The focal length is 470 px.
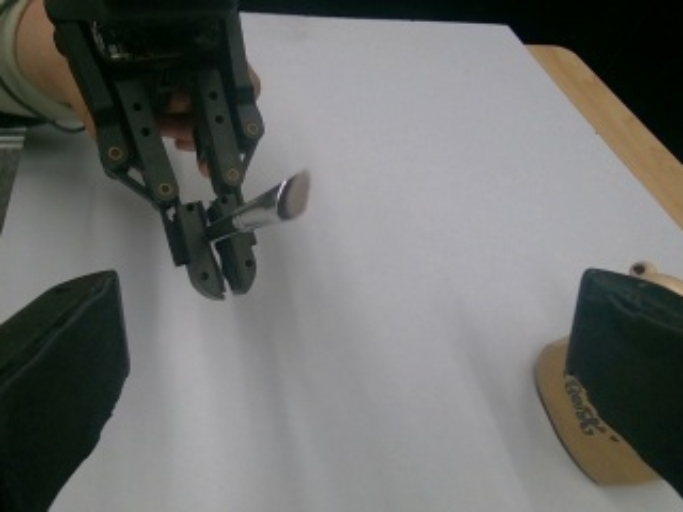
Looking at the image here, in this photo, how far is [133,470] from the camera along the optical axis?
209 mm

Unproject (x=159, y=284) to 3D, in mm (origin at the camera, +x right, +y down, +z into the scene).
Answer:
(-109, 17, 270)

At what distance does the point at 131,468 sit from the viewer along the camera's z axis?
8.26 inches

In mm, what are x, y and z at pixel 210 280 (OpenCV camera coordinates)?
(-51, 10, 178)

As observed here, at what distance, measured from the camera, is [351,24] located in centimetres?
50.6

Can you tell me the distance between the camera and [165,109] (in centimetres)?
20.8

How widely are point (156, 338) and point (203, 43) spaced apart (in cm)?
15.5

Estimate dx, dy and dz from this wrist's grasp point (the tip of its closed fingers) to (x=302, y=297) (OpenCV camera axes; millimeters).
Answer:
(-24, 19, 174)

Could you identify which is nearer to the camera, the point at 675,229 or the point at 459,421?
the point at 459,421

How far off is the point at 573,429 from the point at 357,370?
11.5 centimetres

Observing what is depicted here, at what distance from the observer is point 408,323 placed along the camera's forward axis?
0.956 feet

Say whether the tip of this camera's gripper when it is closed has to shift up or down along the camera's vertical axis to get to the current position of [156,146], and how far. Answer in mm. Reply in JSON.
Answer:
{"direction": "up", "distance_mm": 49}

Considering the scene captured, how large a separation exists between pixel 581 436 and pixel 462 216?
0.557 ft

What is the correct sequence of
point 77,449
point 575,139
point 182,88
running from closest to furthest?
1. point 77,449
2. point 182,88
3. point 575,139

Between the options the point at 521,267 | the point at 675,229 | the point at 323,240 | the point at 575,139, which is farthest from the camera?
the point at 575,139

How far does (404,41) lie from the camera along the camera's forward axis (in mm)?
506

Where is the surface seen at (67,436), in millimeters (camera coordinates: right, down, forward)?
(-41, 27, 65)

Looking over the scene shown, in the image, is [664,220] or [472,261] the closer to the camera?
[472,261]

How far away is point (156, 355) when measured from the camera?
24.4 cm

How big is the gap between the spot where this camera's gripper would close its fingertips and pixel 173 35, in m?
0.132

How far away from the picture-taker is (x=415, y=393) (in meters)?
0.264

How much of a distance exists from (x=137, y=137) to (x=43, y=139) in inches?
8.13

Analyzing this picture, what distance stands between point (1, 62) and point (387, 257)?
0.254 m

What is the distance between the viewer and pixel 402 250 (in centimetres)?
32.7

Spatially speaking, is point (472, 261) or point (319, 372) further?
point (472, 261)

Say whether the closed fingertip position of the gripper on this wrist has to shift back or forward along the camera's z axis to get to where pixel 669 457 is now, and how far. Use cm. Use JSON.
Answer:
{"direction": "back", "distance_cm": 4.1}

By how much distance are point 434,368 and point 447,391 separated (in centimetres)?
1.5
